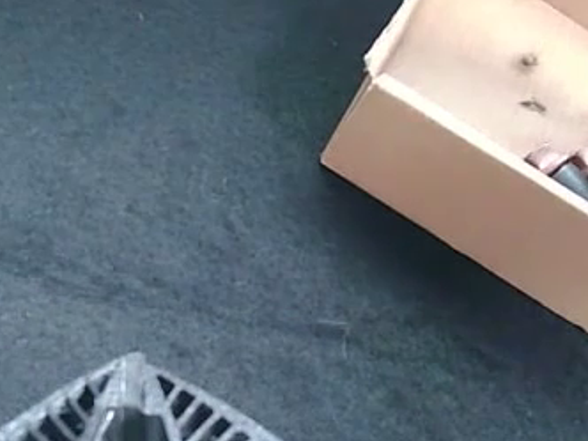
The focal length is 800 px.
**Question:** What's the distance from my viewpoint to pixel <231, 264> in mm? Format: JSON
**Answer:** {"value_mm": 215}

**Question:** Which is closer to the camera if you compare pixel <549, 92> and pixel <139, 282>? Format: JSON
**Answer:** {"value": "pixel <139, 282>"}

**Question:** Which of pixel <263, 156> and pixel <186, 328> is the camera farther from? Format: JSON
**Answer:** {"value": "pixel <263, 156>"}

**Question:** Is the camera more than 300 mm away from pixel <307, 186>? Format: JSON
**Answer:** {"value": false}

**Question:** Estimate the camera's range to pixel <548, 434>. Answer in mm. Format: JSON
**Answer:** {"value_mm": 225}

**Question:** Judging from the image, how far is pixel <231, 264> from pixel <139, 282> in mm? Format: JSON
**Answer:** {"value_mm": 27}

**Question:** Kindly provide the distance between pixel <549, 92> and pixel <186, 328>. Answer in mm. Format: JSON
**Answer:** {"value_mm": 170}

